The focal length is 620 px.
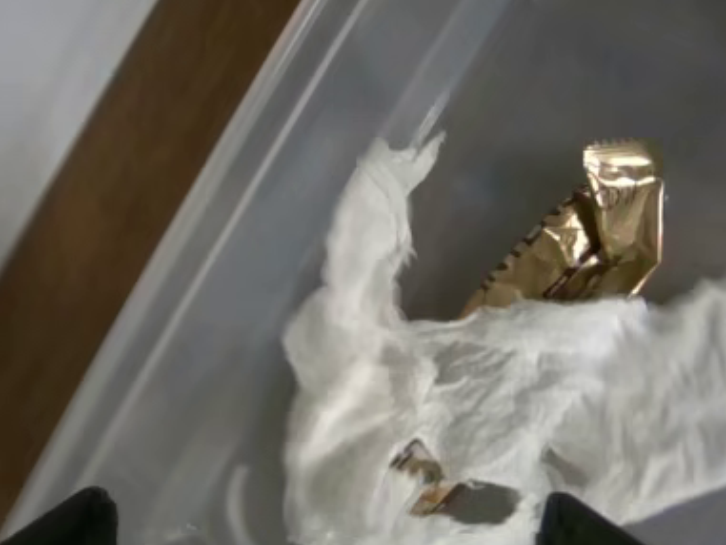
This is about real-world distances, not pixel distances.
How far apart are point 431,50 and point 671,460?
0.543ft

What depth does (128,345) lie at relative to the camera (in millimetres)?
266

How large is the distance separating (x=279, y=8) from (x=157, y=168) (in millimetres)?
86

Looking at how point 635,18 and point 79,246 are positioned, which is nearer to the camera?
point 635,18

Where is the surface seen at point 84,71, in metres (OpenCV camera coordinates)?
(-0.124, -0.089, 0.269)

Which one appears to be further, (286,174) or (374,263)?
(286,174)

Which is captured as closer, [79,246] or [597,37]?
[597,37]

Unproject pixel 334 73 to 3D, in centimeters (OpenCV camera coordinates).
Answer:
(-1.2, -8.0, 25.2)

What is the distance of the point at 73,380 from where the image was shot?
0.890ft

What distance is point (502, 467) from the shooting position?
0.606 ft

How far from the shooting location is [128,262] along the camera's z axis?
26.9 cm

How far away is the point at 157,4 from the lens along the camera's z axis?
277 mm

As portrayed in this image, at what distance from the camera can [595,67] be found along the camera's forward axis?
0.741 ft

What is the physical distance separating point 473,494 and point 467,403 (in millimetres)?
28

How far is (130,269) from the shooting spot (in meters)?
0.269

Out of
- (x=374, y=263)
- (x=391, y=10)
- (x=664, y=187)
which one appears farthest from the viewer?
(x=391, y=10)

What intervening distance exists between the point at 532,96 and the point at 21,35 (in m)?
0.196

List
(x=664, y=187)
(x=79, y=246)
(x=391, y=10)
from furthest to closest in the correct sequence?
(x=79, y=246) > (x=391, y=10) > (x=664, y=187)

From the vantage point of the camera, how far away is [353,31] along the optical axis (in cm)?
25.2

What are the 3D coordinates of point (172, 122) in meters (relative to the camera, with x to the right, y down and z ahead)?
(-0.084, -0.066, 0.270)

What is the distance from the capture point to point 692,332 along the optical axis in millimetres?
193

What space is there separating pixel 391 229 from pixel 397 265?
0.037 feet

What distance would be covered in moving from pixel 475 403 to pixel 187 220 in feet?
0.481
